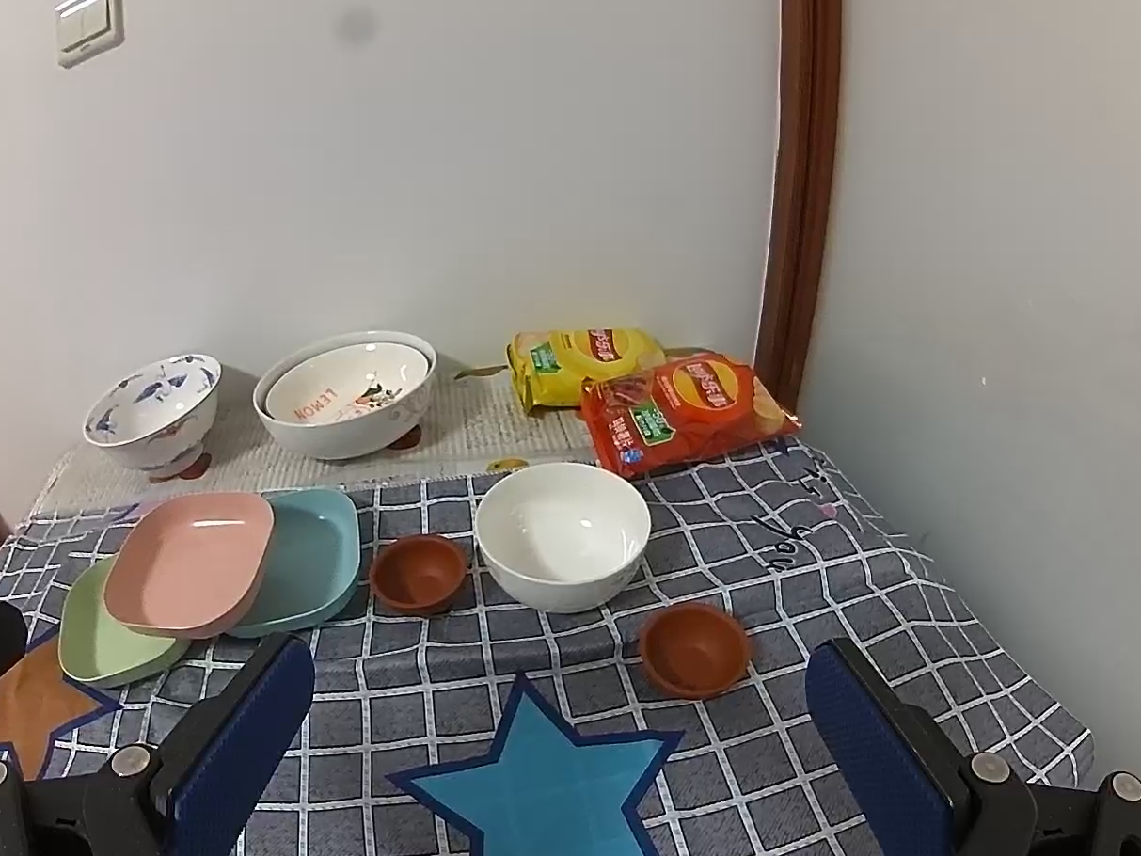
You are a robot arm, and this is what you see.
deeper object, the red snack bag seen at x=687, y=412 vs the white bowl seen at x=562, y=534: red snack bag
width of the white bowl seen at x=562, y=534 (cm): 11.9
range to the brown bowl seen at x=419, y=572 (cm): 42.1
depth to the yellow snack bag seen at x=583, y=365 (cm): 59.5
